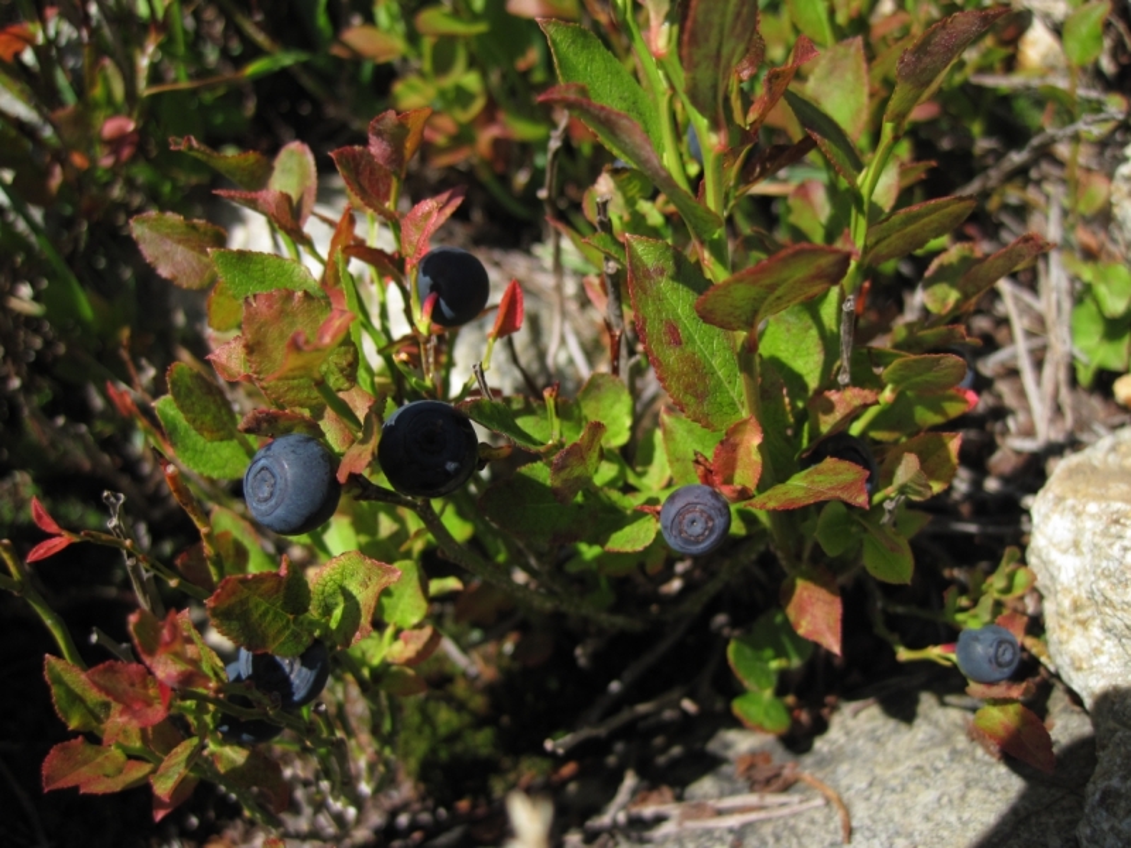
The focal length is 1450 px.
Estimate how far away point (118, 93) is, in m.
0.17
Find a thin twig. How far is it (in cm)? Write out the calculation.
Pixel: (1032, 151)
Endpoints: (956, 194), (1117, 112)
Span in the image = sqrt((1117 - 956)**2 + (194 - 112)**2) = 181 px
Physical span ~ 2.2 cm
Distance from the camera = focal length * physical span / span in the image = 1450 * 2.2 / 181 = 17.6 cm
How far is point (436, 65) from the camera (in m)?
0.18
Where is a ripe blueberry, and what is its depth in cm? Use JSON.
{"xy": [291, 485], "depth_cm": 10.8}
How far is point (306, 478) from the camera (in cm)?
10.8
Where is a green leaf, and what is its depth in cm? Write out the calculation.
Pixel: (683, 335)
Endpoints: (635, 236), (724, 428)
Span in the image = sqrt((724 - 635)**2 + (428 - 236)**2) = 212 px
Physical span ~ 1.7 cm
Distance from the camera = focal length * physical span / span in the image = 1450 * 1.7 / 212 = 11.6 cm
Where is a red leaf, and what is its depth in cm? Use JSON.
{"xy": [91, 768], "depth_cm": 11.9}
